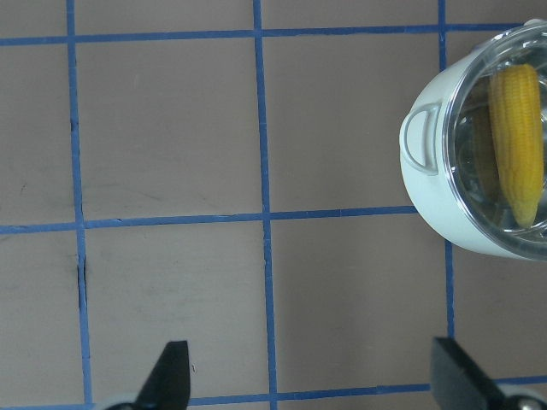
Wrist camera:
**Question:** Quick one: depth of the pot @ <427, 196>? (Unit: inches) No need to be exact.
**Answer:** 17

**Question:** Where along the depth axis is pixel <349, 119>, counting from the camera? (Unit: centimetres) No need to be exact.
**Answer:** 52

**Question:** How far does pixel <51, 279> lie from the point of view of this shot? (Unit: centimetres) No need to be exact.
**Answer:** 51

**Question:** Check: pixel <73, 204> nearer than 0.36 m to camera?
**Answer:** No.

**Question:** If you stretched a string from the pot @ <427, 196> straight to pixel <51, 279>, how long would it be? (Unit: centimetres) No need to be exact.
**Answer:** 47

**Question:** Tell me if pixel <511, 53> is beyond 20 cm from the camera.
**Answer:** Yes.

